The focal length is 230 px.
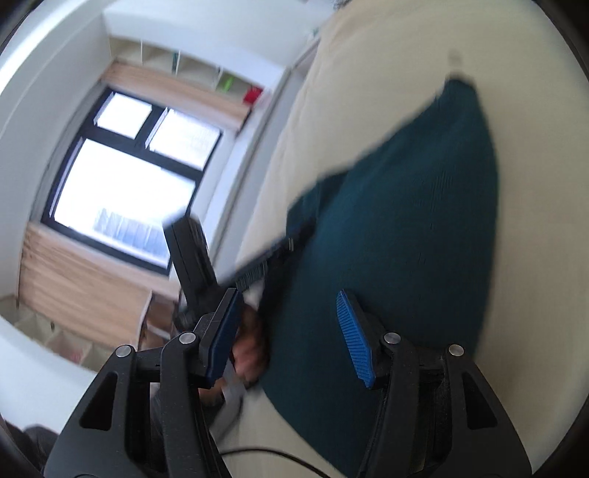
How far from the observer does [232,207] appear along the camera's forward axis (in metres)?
1.183

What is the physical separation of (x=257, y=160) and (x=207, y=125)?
3.510ft

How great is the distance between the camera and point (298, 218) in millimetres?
279

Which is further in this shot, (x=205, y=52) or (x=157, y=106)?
(x=157, y=106)

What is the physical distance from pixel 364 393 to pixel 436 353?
7.2 cm

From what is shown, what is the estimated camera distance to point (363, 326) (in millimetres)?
95

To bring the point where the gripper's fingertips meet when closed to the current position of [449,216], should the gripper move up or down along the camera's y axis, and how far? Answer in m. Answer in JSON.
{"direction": "up", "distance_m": 0.049}

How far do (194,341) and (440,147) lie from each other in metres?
0.186

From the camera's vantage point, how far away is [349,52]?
348mm

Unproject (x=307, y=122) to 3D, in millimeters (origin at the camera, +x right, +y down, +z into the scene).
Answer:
(35, -214, 385)

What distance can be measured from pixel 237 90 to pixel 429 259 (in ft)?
7.572

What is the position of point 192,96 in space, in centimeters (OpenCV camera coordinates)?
(-89.6, -131.3, 168.4)

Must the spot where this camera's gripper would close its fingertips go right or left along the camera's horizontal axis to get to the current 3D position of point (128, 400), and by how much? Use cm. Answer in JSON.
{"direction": "left", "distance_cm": 5.1}

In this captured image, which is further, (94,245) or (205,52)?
(94,245)

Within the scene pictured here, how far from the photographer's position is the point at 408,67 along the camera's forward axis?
186 mm

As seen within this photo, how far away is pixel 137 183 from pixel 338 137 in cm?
228.7

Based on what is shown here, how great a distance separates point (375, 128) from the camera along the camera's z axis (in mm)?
211

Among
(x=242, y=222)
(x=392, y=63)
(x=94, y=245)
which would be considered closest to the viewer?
(x=392, y=63)

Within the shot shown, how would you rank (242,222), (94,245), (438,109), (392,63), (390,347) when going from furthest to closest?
(94,245)
(242,222)
(392,63)
(438,109)
(390,347)

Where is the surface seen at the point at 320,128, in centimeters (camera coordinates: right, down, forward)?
(4.9, -17.4, 33.1)

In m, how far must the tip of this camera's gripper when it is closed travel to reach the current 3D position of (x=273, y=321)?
0.132

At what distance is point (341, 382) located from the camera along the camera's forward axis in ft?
0.447

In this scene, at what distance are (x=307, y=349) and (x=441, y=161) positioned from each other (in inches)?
7.17

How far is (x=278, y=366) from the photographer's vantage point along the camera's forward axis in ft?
0.679

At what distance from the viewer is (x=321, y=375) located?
6.09 inches

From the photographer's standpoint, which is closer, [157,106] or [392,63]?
[392,63]

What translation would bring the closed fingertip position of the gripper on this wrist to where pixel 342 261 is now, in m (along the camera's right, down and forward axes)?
(0.042, -0.017, 0.054)
